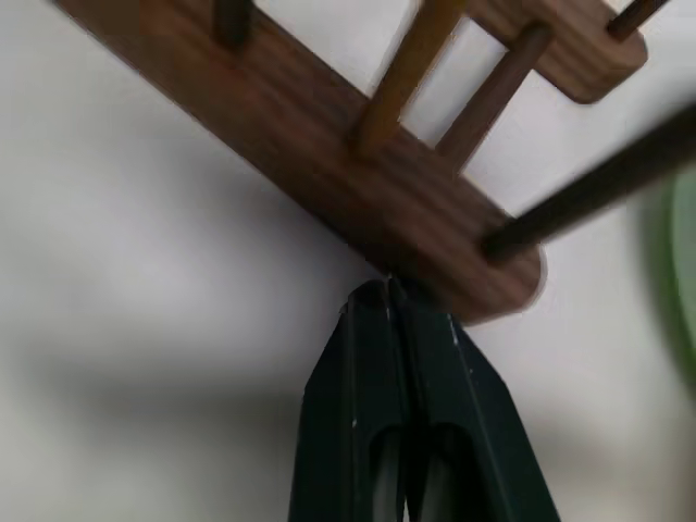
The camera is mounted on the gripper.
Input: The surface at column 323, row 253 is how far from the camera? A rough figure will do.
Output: 11 cm
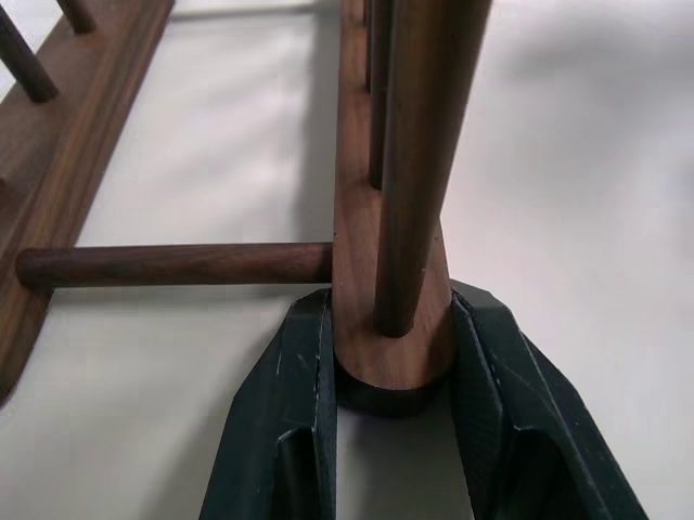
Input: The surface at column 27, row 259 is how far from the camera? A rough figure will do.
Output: 10 cm
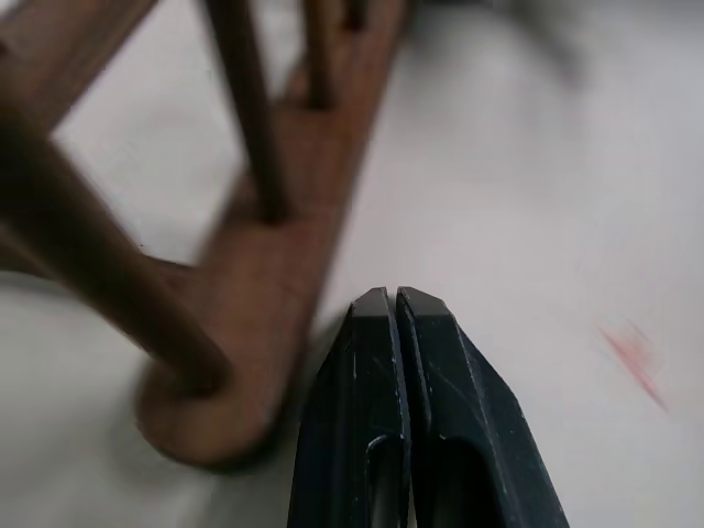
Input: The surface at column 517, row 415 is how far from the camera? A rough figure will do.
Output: 6 cm
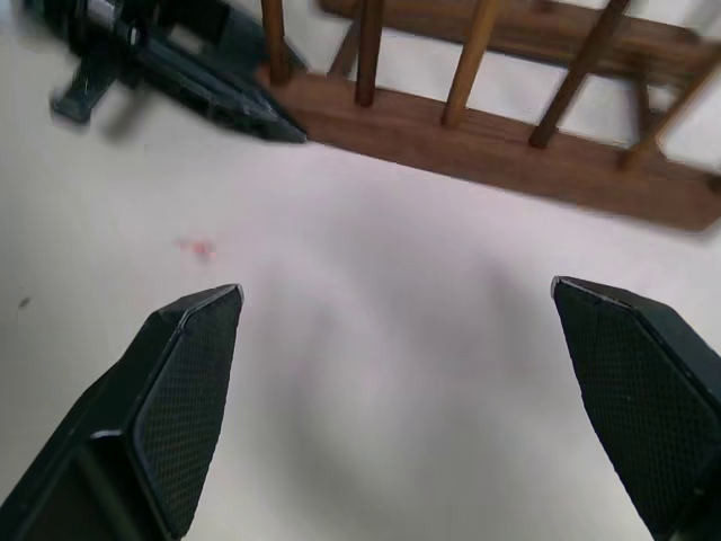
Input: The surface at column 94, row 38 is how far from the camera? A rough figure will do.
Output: 16 cm
